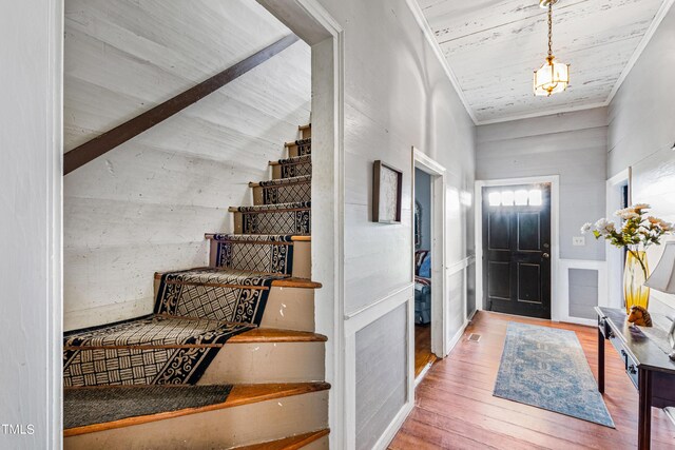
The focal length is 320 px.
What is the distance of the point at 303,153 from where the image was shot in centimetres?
265

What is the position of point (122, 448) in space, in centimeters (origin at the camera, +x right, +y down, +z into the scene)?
(-73, 76, 107)

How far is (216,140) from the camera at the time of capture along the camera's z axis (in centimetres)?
215

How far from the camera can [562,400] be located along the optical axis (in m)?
2.37

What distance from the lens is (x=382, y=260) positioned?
1895mm

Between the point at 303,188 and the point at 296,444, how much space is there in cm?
144

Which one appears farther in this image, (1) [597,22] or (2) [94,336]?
(1) [597,22]

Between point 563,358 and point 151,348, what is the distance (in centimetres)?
358

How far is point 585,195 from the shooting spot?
166 inches

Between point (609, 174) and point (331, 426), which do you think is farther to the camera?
point (609, 174)

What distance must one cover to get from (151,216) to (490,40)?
302 centimetres

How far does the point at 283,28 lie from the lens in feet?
8.90

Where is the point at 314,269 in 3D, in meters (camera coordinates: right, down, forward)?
(-0.11, 0.21, 1.46)

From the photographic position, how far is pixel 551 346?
3426 mm

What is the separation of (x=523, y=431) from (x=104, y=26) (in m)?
3.35

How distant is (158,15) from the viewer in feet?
5.89

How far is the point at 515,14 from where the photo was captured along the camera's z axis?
239 centimetres

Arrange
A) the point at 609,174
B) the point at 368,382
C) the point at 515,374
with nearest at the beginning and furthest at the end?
the point at 368,382
the point at 515,374
the point at 609,174

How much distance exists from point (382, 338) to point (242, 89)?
6.53 feet

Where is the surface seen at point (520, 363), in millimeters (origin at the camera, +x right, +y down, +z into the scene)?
(1741, 1315, 3000)

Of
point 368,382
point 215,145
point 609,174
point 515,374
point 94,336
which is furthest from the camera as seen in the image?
point 609,174

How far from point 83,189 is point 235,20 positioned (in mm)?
1607

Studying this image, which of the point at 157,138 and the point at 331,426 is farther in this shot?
the point at 157,138
